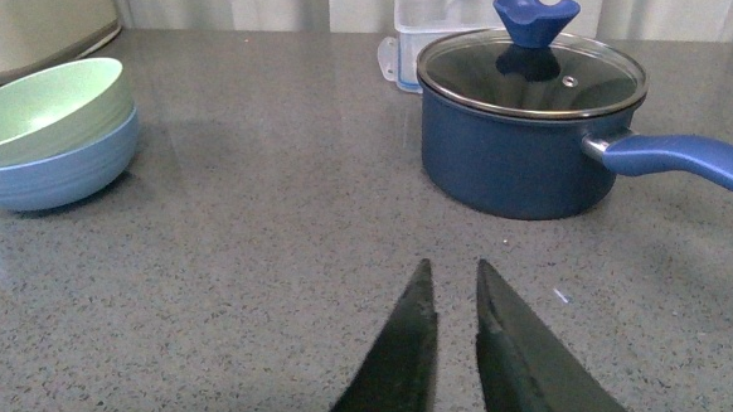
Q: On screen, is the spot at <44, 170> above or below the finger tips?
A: above
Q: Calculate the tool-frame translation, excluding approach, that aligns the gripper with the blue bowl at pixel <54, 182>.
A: 24.8 centimetres to the left and 11.6 centimetres down
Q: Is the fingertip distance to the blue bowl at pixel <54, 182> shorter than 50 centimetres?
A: yes
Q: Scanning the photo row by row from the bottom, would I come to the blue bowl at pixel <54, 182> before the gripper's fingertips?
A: no
